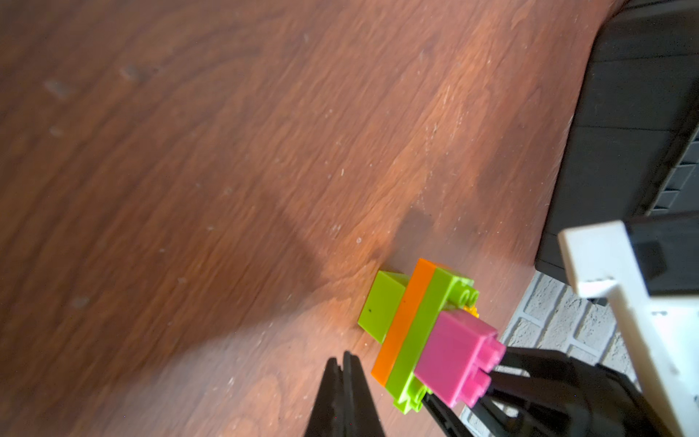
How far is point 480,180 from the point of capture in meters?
0.189

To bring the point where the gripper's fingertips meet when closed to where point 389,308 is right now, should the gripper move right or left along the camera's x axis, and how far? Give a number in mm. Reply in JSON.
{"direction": "right", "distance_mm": 24}

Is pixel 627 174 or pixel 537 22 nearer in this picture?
pixel 537 22

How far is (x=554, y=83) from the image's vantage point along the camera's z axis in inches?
9.03

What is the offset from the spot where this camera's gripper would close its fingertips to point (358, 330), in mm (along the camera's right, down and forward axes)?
(9, 7, 49)

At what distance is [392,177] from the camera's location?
0.394 feet

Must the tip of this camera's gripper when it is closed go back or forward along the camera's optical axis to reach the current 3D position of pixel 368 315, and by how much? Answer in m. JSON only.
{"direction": "forward", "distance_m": 0.042}

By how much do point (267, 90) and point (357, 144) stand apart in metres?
0.040

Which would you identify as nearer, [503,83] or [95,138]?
[95,138]

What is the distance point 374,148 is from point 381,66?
29 millimetres

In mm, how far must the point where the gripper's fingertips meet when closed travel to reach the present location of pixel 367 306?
45

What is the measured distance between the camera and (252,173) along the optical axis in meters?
0.076

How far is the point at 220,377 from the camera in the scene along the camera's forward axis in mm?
92

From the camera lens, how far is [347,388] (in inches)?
2.91

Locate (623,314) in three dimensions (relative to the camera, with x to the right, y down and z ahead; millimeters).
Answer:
(130, 38, 113)

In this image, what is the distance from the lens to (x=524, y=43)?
16.5 centimetres

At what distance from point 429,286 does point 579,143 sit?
1.166 ft

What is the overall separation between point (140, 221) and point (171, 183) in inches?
0.45

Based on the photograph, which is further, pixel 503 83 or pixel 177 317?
pixel 503 83

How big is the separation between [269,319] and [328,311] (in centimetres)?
3.2

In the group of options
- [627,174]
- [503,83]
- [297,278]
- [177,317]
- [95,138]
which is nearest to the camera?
[95,138]

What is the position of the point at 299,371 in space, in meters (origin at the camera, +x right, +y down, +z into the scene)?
(-0.022, 0.067, 0.121)

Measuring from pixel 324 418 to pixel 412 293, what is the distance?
7.1 centimetres

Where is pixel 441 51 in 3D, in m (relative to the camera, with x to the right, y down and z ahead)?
(0.046, -0.076, 0.115)

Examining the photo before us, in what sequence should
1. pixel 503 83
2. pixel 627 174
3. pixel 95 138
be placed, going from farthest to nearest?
pixel 627 174, pixel 503 83, pixel 95 138

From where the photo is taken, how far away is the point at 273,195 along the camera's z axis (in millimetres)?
83

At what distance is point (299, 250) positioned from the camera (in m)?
0.098
